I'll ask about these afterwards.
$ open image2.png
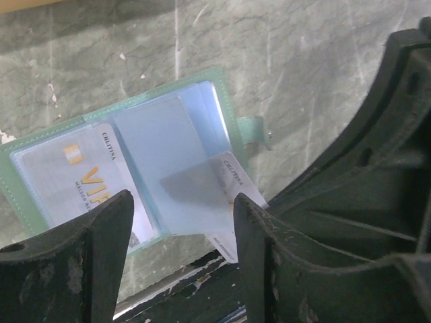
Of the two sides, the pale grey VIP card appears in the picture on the left.
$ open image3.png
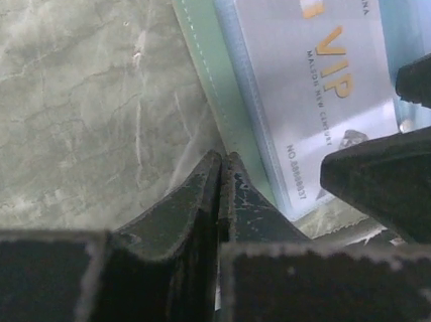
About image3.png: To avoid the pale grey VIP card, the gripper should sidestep left.
